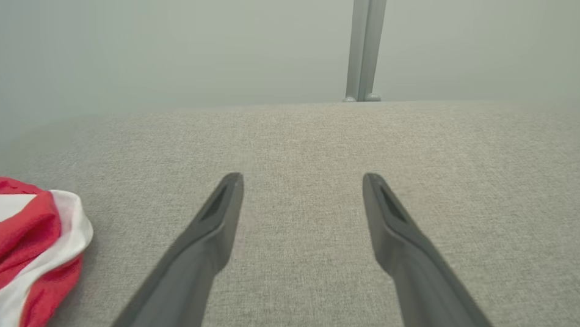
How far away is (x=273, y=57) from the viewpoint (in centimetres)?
67.2

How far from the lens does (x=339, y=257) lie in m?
0.198

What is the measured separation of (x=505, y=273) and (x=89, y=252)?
279 millimetres

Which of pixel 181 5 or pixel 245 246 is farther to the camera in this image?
pixel 181 5

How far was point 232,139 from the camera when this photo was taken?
12.77 inches

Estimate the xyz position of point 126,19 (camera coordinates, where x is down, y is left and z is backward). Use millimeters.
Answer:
(-298, 338, -611)

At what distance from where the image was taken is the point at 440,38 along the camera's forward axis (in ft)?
2.218

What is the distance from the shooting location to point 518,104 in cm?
40.8

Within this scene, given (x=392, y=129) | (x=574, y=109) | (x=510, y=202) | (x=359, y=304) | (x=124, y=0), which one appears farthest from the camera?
(x=124, y=0)

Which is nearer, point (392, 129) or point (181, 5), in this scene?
point (392, 129)

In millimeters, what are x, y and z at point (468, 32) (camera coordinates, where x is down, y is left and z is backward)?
(-301, -408, -670)

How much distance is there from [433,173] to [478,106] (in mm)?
206

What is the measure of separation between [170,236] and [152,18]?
1.863ft

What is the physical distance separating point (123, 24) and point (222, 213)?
696 millimetres

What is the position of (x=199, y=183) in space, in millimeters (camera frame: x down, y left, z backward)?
(18, 79, -262)

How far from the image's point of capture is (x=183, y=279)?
0.220 ft

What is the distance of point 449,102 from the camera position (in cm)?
42.1

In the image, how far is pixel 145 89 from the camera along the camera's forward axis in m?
0.700

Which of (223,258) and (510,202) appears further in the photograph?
(510,202)

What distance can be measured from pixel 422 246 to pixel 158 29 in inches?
27.66

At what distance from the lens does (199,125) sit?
360 mm

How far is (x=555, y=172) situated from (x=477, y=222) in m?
0.120

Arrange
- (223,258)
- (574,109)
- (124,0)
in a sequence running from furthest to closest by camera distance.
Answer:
(124,0) → (574,109) → (223,258)
